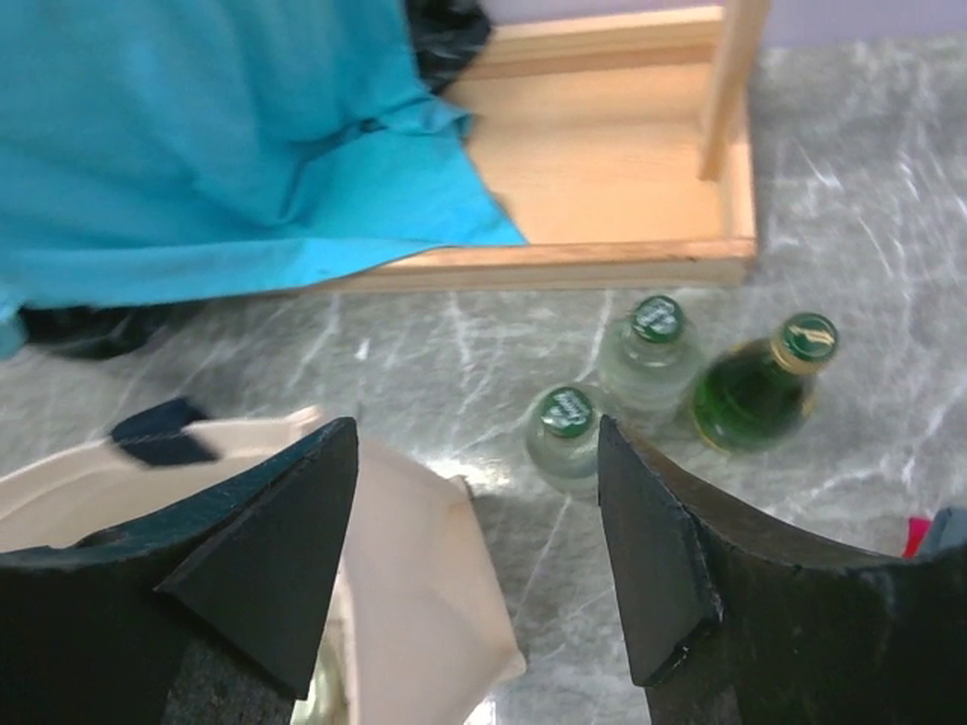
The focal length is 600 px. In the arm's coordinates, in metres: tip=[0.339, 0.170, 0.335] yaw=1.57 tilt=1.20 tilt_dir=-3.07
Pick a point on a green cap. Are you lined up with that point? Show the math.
Green cap: pixel (656, 317)
Going straight down, the gripper lands at: (576, 514)
Gap right in the picture: about 0.058 m
Gap up in the picture: about 0.089 m
Picture right, in the arm's axes = (cos(yaw), sin(yaw)) = (cos(1.57), sin(1.57)) = (0.001, 1.000)
Picture up, in the arm's axes = (-sin(yaw), cos(yaw)) = (-1.000, 0.001)
Move = gap right * picture right + gap up * picture up = 0.058 * (0.001, 1.000) + 0.089 * (-1.000, 0.001) = (-0.089, 0.058) m
Target = tip + move = (0.339, 0.170) + (-0.089, 0.058) = (0.250, 0.228) m
Length of the move = sqrt((-0.089)^2 + 0.058^2) = 0.106 m
Lined up (within 0.02 m)? 0.106 >= 0.02, so no
